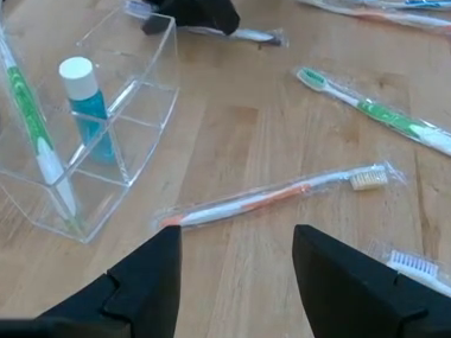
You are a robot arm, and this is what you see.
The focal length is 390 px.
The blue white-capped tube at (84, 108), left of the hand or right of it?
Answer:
Left.
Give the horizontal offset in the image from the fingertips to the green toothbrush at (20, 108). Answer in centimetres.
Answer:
13.1 centimetres to the left to line up with the green toothbrush at (20, 108).
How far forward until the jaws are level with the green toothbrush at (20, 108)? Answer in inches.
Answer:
6.2 inches more.
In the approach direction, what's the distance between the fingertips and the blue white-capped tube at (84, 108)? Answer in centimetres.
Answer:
17.2 centimetres in the pointing direction.
